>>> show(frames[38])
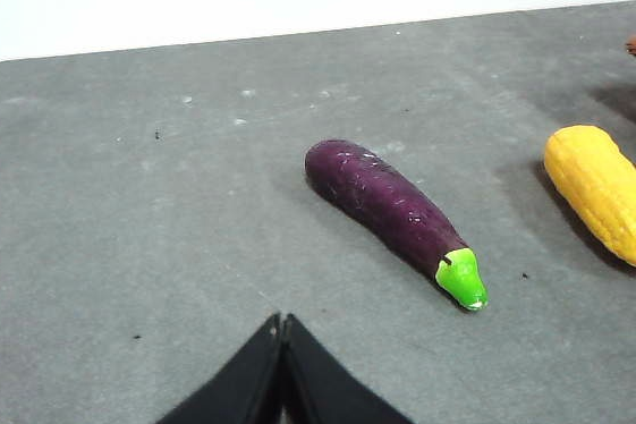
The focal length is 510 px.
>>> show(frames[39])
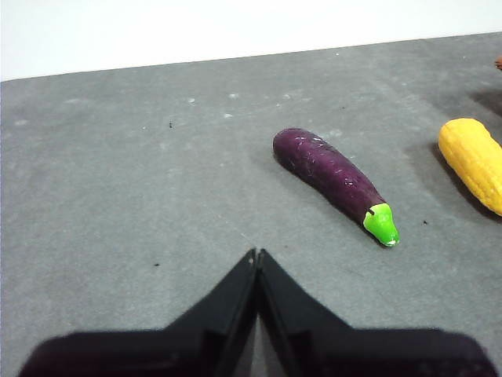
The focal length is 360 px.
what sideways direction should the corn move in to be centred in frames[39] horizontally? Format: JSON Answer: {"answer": "left"}
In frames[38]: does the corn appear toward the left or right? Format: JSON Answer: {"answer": "right"}
